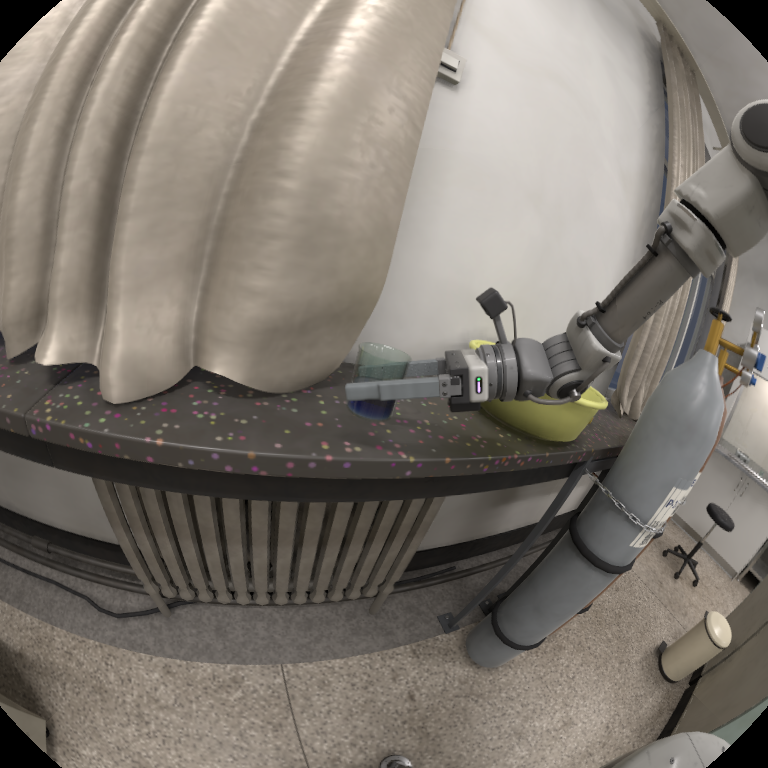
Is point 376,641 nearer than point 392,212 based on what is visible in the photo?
No

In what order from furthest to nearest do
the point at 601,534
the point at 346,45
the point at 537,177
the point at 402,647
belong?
1. the point at 402,647
2. the point at 537,177
3. the point at 601,534
4. the point at 346,45

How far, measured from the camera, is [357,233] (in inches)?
15.48

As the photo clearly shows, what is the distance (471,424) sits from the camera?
53.7 centimetres

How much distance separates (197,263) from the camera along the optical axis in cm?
35.6

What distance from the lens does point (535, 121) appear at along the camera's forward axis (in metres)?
0.52

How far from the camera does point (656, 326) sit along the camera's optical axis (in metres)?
0.84

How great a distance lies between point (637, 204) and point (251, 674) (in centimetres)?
216.5

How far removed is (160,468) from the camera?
0.30m

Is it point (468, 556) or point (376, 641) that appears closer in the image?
point (376, 641)

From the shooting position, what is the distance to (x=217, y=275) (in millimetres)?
359

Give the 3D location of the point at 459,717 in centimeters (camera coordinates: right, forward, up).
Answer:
(25.4, 54.1, -112.4)

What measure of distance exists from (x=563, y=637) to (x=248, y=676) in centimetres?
131.1

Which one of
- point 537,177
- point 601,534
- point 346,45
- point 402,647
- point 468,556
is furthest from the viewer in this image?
point 468,556

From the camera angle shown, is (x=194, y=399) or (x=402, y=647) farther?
(x=402, y=647)

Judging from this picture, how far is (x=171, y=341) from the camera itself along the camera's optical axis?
343 millimetres

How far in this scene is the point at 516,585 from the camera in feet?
3.02

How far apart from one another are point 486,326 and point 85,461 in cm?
87.0

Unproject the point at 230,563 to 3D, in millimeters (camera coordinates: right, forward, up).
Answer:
(-376, 582, -439)

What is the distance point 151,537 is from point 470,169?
1.13m

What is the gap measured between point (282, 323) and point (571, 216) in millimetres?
861

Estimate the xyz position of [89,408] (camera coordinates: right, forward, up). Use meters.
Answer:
(-0.371, 0.251, -0.031)

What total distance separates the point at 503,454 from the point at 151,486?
0.53 m
